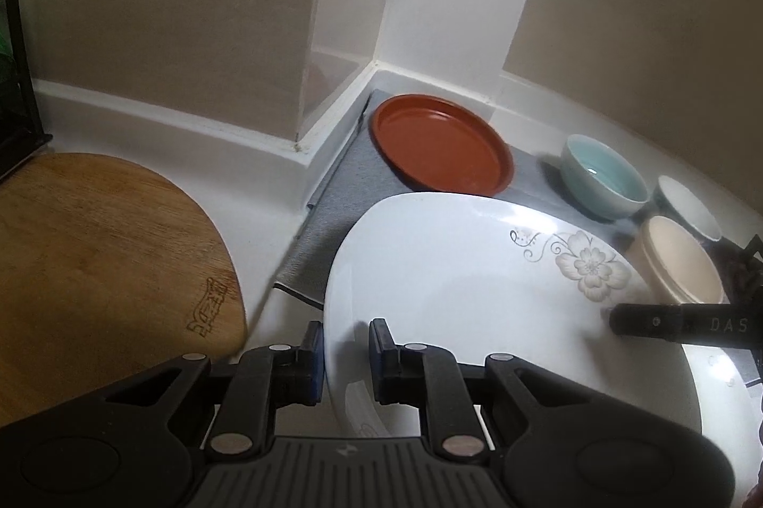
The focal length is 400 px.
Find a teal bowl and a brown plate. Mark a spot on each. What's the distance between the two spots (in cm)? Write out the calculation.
Teal bowl: pixel (614, 179), depth ~ 41.9 cm
Brown plate: pixel (445, 147), depth ~ 39.9 cm
Difference across the image ~ 23.4 cm
Depth difference = 41.9 - 39.9 = 2.0 cm
Straight-line distance = sqrt(difference across the image**2 + depth difference**2) = sqrt(23.4**2 + 2.0**2) = 23.5 cm
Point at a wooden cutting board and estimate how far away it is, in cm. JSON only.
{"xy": [85, 272], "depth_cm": 21.6}
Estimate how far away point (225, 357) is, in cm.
19.9
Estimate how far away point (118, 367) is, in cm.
18.0
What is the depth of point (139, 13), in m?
0.235
